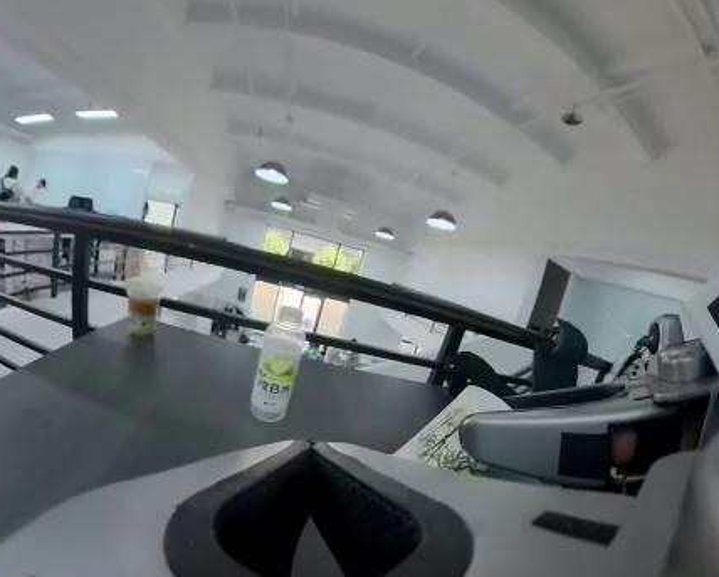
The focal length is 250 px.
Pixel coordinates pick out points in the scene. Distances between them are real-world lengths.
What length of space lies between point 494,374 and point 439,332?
212.28 inches

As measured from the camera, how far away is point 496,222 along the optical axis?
197.11 inches

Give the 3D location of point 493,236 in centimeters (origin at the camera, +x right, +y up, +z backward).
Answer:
(270.1, 107.4, -504.2)

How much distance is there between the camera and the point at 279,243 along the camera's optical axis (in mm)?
6627

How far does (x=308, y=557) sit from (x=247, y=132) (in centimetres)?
639.9

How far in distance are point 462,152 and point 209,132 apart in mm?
4748

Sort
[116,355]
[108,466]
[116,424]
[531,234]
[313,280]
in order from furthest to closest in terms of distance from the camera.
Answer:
[531,234] > [313,280] > [116,355] > [116,424] > [108,466]

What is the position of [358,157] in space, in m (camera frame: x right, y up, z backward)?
(0.049, 2.861, -5.377)

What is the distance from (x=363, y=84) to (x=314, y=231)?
156.27 inches

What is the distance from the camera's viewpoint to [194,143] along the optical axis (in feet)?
12.322

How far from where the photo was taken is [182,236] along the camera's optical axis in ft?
2.143

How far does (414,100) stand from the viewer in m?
3.527

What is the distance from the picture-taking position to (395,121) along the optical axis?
4129 millimetres

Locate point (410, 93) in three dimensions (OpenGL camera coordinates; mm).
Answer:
(847, 2879, -3405)

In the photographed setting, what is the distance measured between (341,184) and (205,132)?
334.1 centimetres

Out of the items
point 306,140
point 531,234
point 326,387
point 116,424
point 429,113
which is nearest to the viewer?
point 116,424

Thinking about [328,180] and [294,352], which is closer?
[294,352]

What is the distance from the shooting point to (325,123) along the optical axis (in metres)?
4.418

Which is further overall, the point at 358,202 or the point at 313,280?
the point at 358,202

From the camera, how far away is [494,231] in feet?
16.430

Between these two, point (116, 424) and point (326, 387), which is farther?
point (326, 387)

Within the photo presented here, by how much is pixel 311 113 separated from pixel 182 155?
7.894 ft

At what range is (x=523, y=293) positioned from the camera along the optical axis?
170.18 inches
